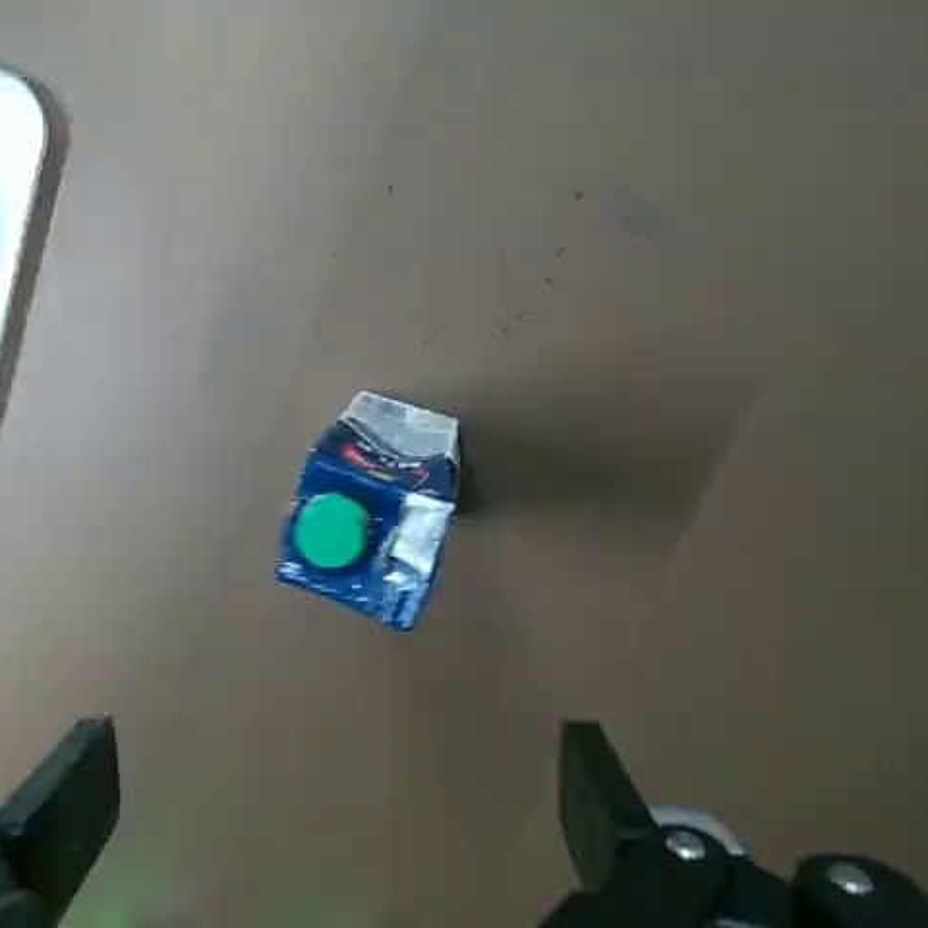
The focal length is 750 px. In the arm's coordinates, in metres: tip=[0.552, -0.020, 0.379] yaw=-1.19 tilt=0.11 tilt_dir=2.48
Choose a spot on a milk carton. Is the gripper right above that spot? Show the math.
Milk carton: pixel (366, 513)
Spot straight below the gripper: (405, 518)
Error right in the picture ≈ -0.019 m
Error up in the picture ≈ 0.002 m
Picture right, in the arm's axes = (cos(yaw), sin(yaw)) = (cos(-1.19), sin(-1.19)) = (0.372, -0.928)
Picture up, in the arm's axes = (-sin(yaw), cos(yaw)) = (0.928, 0.372)
Move = error right × picture right + error up × picture up = -0.019 × (0.372, -0.928) + 0.002 × (0.928, 0.372) = (-0.005, 0.018) m
Target = tip + move = (0.552, -0.020) + (-0.005, 0.018) = (0.547, -0.002) m
Length of the move = √((-0.005)² + 0.018²) = 0.019 m
Lined up (within 0.02 m)? 0.019 < 0.02, so yes
